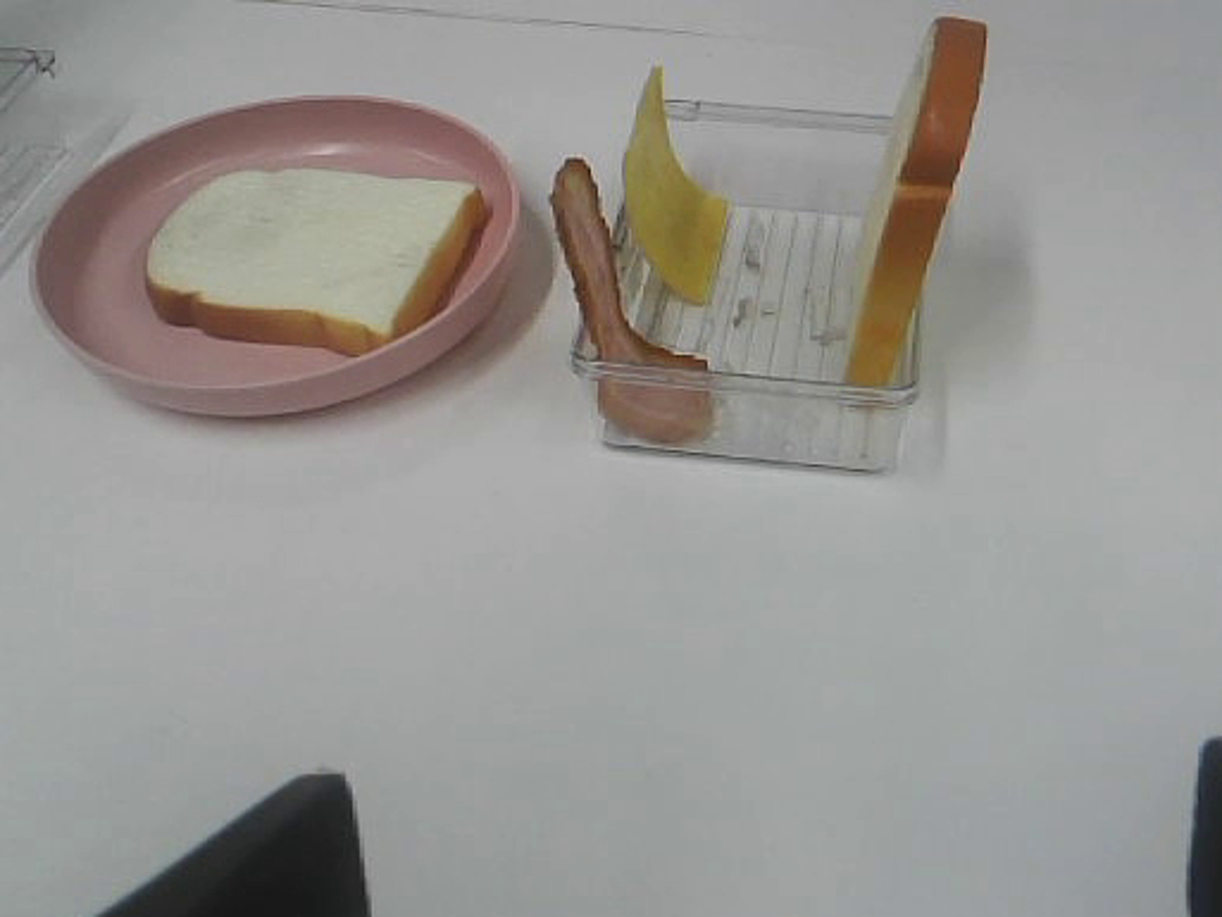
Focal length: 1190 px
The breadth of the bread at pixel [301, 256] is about 13 cm.
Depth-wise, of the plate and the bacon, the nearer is the bacon.
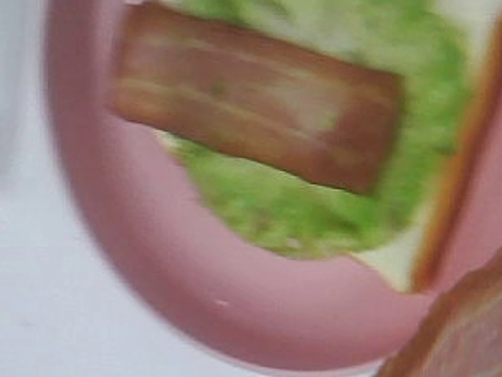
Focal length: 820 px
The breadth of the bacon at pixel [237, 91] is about 4 cm.
